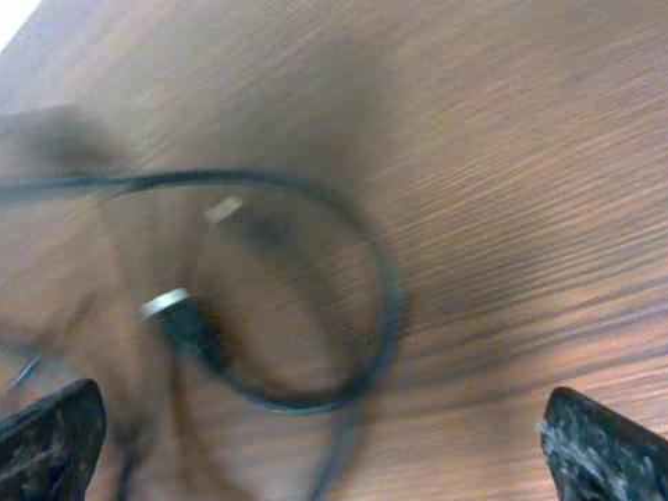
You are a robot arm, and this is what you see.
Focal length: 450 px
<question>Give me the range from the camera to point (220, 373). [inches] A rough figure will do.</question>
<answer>9</answer>
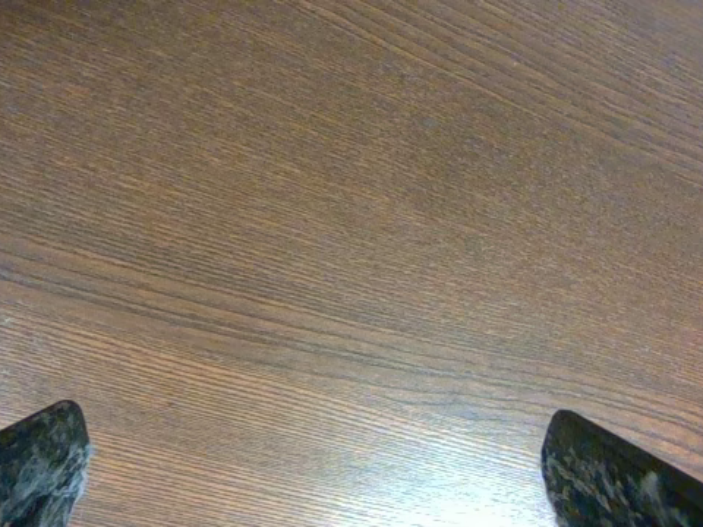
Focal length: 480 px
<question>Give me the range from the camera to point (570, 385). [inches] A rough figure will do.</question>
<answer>11</answer>
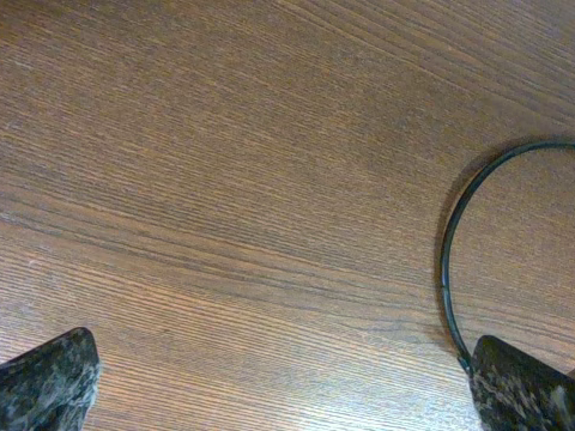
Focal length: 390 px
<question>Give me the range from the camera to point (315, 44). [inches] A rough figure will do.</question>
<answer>9</answer>
